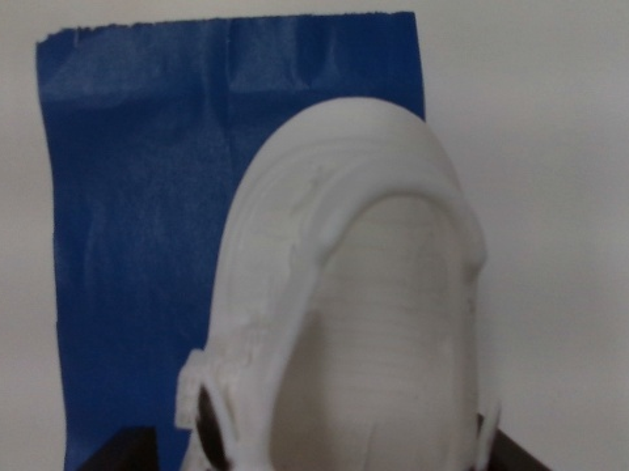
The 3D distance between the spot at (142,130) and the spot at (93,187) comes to 2.5 cm.
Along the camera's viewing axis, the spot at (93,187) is 19.2 cm out.
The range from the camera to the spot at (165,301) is 19.4 cm.
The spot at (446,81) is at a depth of 17.4 cm.
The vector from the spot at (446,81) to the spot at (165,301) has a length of 11.2 cm.
